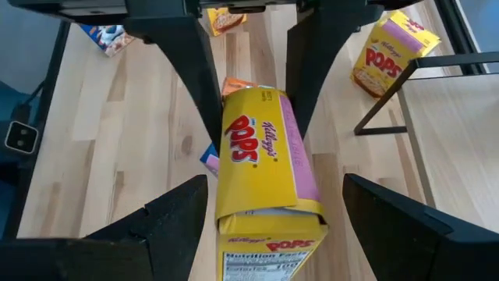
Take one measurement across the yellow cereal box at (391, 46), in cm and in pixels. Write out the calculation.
Real span ≈ 12.8 cm
Opposite edges: (354, 82), (417, 23)
Span in pixels = √((417 - 354)² + (82 - 23)²) = 86 px
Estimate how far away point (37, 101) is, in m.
0.446
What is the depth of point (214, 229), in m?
0.366
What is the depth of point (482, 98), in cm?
25.5
